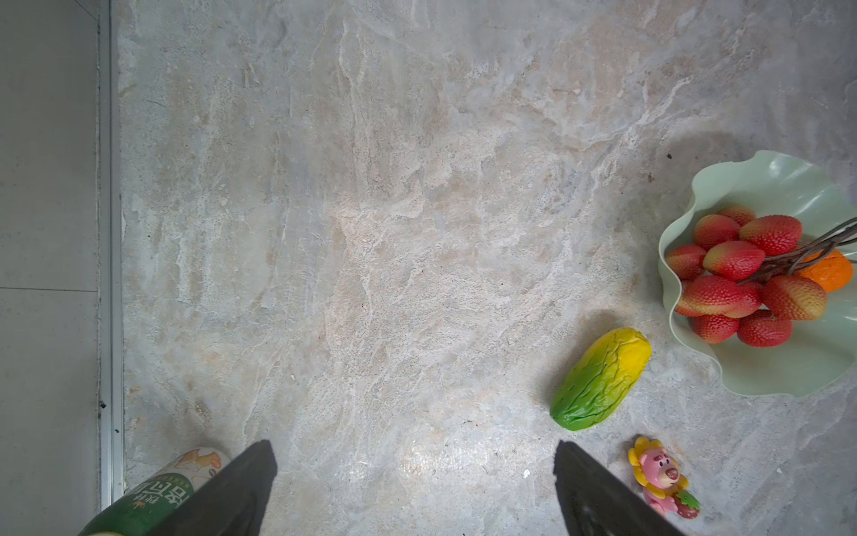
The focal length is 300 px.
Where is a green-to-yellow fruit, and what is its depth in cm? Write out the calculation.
Pixel: (596, 386)
Edge pixels: (564, 427), (638, 331)
Size in the image = √((638 - 564)² + (427 - 331)²) = 121 px
True size ≈ 11.8 cm
Distance from the camera = focal length · true size / size in the image = 300 · 11.8 / 121 = 29.3 cm
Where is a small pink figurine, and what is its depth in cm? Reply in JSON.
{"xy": [662, 481], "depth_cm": 31.6}
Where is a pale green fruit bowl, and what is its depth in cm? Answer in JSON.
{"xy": [775, 183], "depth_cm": 34.2}
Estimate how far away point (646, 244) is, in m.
0.353
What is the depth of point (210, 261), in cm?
30.6
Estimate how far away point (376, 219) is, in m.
0.322
